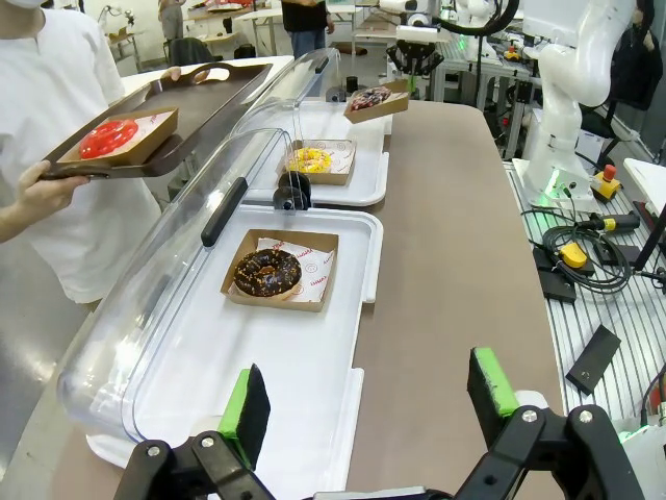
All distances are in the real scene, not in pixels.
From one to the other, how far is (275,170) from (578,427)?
2.262 ft

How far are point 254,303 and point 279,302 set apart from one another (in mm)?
40

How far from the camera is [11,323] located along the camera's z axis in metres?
1.540

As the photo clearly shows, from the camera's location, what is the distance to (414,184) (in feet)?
2.298

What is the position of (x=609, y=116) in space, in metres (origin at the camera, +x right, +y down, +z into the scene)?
(1.920, -0.961, 1.981)

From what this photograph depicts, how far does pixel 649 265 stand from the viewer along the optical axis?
69.7 centimetres

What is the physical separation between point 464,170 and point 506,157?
1923 millimetres

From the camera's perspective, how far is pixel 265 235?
0.571 meters

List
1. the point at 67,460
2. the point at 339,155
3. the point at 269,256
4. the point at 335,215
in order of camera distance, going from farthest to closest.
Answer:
1. the point at 339,155
2. the point at 335,215
3. the point at 269,256
4. the point at 67,460

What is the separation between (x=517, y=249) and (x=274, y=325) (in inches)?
15.78

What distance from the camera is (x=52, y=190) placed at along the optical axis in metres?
0.393

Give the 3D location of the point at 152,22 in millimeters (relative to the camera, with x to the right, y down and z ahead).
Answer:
(-2162, -2800, 3569)

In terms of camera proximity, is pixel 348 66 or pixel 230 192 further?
pixel 348 66

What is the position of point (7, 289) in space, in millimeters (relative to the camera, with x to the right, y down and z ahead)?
(-2033, 213, 1727)

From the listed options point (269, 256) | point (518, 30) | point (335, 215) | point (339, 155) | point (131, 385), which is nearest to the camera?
point (131, 385)

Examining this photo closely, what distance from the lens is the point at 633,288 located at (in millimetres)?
665

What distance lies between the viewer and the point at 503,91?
2.456 metres

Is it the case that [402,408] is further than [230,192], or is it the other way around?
[402,408]

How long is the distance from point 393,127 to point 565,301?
566mm

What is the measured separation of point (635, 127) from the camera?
9.476 ft

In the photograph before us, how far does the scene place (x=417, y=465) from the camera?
346 mm

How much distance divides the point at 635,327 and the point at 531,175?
1.638 ft
